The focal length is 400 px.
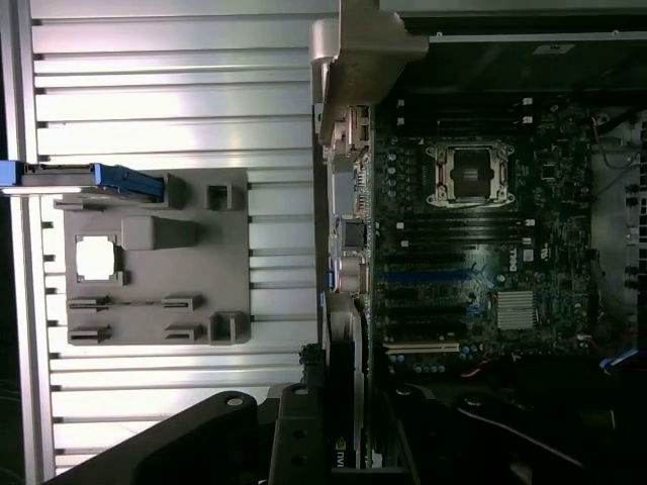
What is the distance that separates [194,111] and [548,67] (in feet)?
1.260

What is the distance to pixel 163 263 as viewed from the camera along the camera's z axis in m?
0.473

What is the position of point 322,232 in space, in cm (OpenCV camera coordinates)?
(0.1, -1.7, 46.0)

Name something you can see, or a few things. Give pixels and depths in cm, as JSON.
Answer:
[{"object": "pale metal strip", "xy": [359, 52], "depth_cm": 10.5}]

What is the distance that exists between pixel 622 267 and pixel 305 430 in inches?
21.03

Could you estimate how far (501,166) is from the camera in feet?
1.489

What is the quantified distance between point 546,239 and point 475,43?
254mm

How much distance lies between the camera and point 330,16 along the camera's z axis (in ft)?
1.521

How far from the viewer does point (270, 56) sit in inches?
18.42

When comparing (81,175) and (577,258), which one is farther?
(577,258)

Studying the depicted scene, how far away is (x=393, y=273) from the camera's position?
1.509 ft

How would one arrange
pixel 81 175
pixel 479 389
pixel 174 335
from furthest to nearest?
pixel 174 335 > pixel 479 389 > pixel 81 175

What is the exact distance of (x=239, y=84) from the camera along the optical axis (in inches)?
18.51

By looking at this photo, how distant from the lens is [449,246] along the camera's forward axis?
0.458 meters

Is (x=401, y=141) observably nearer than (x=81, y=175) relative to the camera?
No

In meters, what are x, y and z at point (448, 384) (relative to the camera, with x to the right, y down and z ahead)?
(0.141, 0.154, 0.445)

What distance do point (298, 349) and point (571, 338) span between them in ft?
1.064

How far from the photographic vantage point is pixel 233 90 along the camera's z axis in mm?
471
